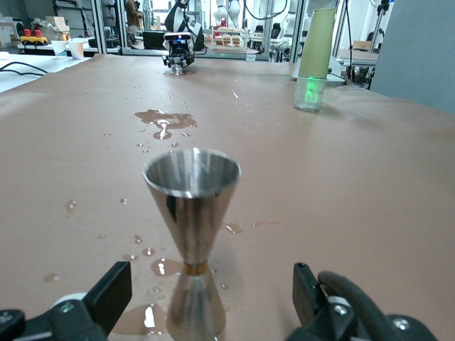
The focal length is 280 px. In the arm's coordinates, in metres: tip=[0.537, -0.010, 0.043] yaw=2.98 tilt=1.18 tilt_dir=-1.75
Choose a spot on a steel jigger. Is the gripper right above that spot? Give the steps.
Steel jigger: at (192, 182)
Where the gripper would land: (212, 277)
Error right in the picture: about -0.012 m
Error up in the picture: about 0.015 m
Picture right, in the arm's axes = (cos(yaw), sin(yaw)) = (cos(2.98), sin(2.98)) = (-0.987, 0.161)
Picture up, in the arm's axes = (-sin(yaw), cos(yaw)) = (-0.161, -0.987)
Move = error right * picture right + error up * picture up = -0.012 * (-0.987, 0.161) + 0.015 * (-0.161, -0.987) = (0.009, -0.017) m
Goal = tip + move = (0.537, -0.010) + (0.009, -0.017) = (0.546, -0.027) m
Distance to move = sqrt(0.009^2 + (-0.017)^2) = 0.019 m
Lined up (within 0.02 m)? 0.019 < 0.02, so yes
